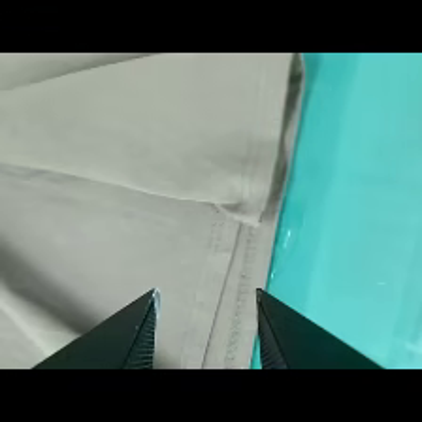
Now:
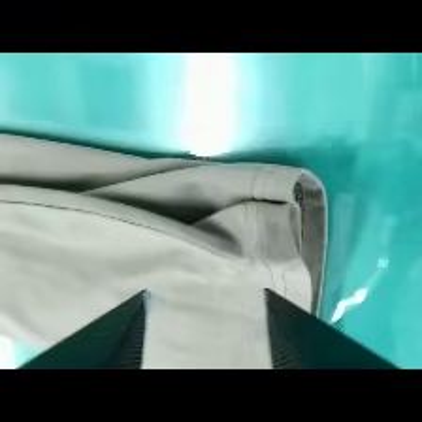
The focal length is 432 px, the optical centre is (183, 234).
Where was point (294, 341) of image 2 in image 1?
on the gripper
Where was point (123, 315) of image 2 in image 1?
on the gripper
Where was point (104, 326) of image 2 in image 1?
on the gripper
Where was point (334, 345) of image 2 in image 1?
on the gripper
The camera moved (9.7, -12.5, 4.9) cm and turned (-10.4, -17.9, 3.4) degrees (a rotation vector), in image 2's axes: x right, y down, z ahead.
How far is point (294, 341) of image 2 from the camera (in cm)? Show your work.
Match in image 1: it moves with the camera, so can't triangulate
Depth by eye ≈ 13.4 cm
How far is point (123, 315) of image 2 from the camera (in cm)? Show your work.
Match in image 1: it moves with the camera, so can't triangulate
Depth by eye ≈ 14.0 cm
